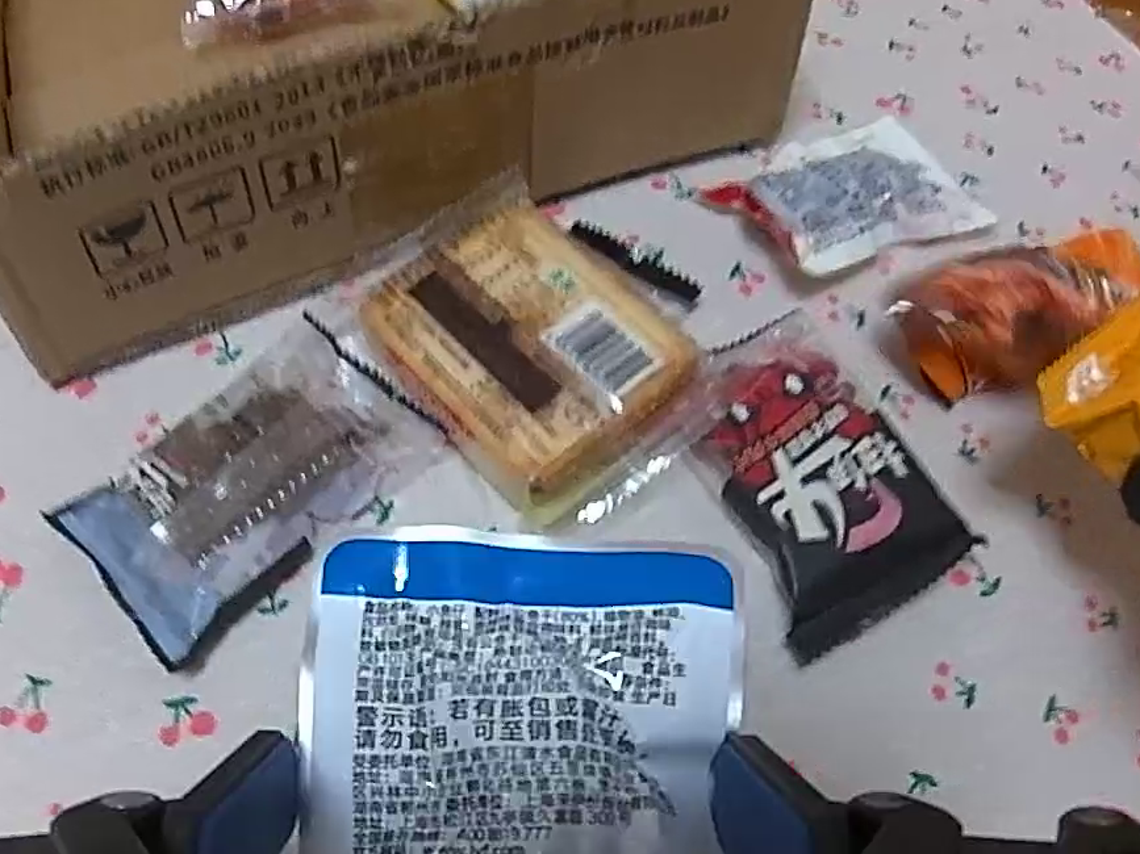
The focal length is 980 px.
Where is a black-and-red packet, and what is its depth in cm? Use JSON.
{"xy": [831, 493], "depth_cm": 22.5}
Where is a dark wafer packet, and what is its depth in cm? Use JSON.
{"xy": [233, 493], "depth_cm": 22.8}
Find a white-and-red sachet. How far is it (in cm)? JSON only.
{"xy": [851, 197], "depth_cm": 27.6}
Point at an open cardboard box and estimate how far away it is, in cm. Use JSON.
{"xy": [391, 164], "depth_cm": 24.8}
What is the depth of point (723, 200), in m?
0.286
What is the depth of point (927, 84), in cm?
33.4
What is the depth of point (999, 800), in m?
0.207
